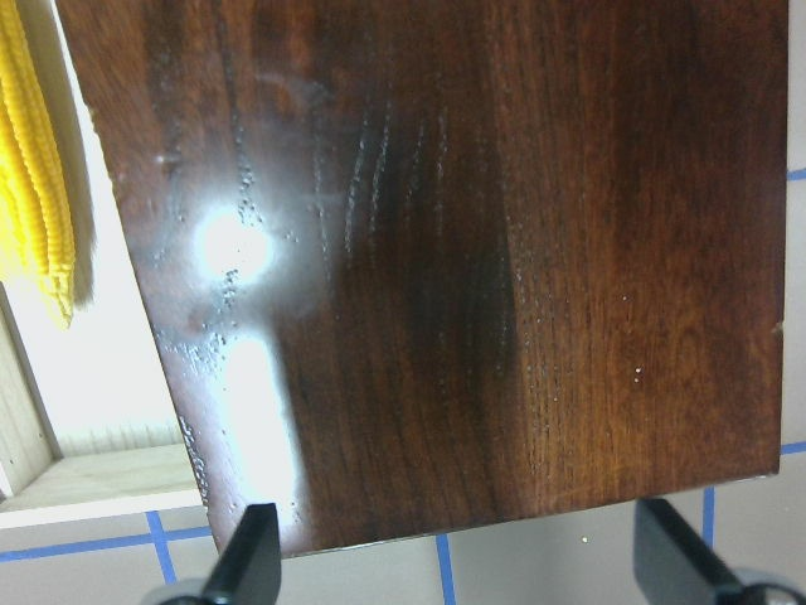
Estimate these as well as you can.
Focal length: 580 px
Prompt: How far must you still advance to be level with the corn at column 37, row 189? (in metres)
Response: 0.115 m

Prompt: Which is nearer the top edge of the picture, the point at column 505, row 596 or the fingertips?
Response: The fingertips

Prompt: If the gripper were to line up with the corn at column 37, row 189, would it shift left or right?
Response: Left

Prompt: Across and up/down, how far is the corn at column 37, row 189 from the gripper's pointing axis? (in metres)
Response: Left 0.181 m; up 0.097 m

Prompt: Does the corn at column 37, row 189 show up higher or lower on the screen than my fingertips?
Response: Higher

